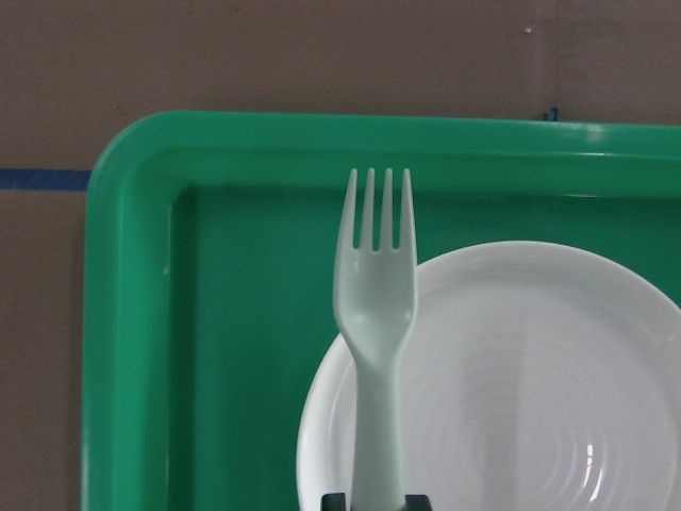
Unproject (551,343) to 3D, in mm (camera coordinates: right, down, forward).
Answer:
(91, 37, 212)

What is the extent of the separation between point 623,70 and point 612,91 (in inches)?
0.43

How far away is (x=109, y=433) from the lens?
0.18 m

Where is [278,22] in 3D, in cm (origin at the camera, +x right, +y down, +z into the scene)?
(-2.9, -11.0, 23.1)

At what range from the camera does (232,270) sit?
0.717ft

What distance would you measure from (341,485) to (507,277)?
112 mm

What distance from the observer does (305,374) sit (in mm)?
218

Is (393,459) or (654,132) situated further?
(654,132)

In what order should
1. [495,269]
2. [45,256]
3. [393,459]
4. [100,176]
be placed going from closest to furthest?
1. [393,459]
2. [100,176]
3. [495,269]
4. [45,256]

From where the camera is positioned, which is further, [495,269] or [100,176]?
[495,269]

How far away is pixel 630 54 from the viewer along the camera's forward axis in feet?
0.76

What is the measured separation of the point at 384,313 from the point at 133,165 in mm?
111

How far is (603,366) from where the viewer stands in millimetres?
212

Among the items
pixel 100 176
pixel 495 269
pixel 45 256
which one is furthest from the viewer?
pixel 45 256

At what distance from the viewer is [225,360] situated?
0.22 metres

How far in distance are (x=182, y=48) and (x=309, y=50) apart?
6.0 cm

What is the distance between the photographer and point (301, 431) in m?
0.20

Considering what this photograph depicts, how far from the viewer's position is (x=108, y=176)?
18.6 centimetres

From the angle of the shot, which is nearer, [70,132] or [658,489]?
[658,489]

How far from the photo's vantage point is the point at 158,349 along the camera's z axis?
0.21 metres

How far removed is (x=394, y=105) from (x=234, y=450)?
6.73 inches

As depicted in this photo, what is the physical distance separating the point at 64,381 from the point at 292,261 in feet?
0.39

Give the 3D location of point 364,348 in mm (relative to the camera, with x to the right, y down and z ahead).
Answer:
(7, 27, 149)
